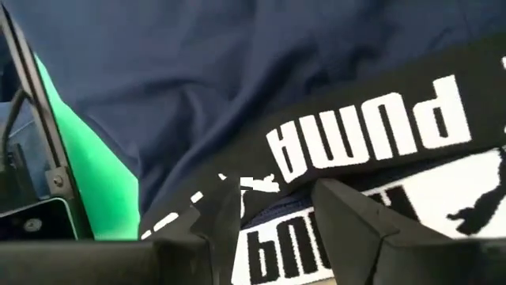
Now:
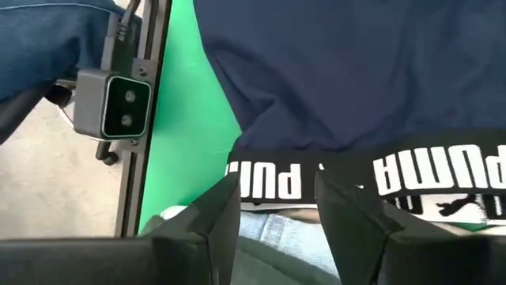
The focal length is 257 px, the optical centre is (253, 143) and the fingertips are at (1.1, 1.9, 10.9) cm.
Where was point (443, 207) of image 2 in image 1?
[462, 220]
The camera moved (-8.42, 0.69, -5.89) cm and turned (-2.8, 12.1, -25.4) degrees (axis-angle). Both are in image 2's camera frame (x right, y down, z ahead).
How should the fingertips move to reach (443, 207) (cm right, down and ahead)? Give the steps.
In image 1: (462, 220)
Lens distortion: small
Without the rotation = (462, 220) rotated by (2.8, -12.1, 25.4) degrees = (341, 259)
Parallax in x = 341 - 443 = -102 px
Pixels from centre = 341 - 253 = 88 px
Depth = (focal length · move right - pixels from centre · move ahead) / parallax = (257 · (-8.42) - 88 · (-5.89)) / (-102) = (-2163.94 - (-518.32)) / (-102) = -1645.62 / (-102) = 16.1 cm
Right of the camera ≈ 12.1 cm
Down from the camera ≈ 4.1 cm
Offset = (right, down, depth) - fingertips = (12.1, 4.1, 16.1) - (1.1, 1.9, 10.9) = (11.0, 2.2, 5.2) cm
Would closing now pinch that exact spot? no
